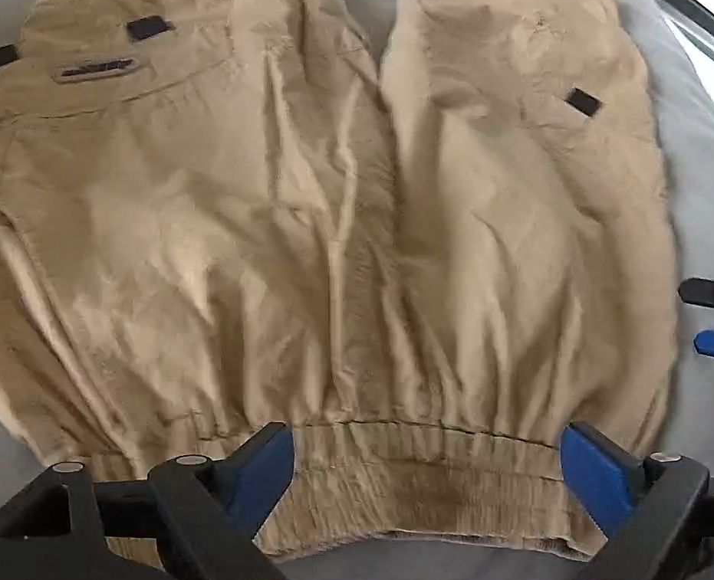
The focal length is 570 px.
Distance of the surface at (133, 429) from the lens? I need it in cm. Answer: 18.6 cm or so.
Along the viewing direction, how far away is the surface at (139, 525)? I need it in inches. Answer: It's roughly 3.5 in from the lens.
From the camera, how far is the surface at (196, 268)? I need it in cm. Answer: The depth is 22.2 cm.
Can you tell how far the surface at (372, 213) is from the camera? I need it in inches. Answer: Roughly 10.4 in.
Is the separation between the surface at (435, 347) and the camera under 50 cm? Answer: yes
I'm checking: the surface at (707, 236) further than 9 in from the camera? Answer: yes
